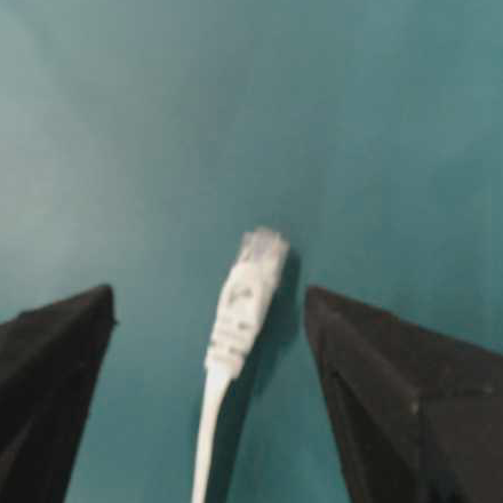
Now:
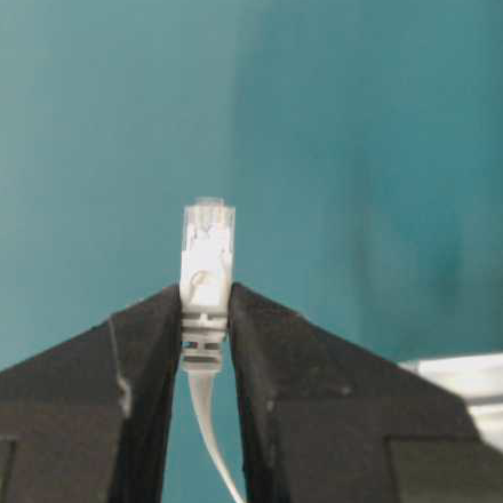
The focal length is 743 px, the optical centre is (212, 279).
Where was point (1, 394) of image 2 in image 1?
on the gripper
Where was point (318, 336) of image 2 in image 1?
on the gripper
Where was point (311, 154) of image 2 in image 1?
out of view
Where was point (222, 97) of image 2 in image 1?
out of view
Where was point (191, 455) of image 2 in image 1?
[314, 18]
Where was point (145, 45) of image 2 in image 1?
out of view
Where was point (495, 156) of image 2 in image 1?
out of view
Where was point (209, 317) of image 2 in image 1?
moved
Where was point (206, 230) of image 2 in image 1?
moved
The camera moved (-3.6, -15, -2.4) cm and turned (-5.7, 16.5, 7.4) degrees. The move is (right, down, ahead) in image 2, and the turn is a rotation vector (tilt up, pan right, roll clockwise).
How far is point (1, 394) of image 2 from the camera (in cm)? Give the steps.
In image 1: it moves with the camera, so can't triangulate
Estimated depth ≈ 8.4 cm
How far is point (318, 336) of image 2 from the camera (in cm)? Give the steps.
In image 1: it moves with the camera, so can't triangulate
Estimated depth ≈ 11.0 cm
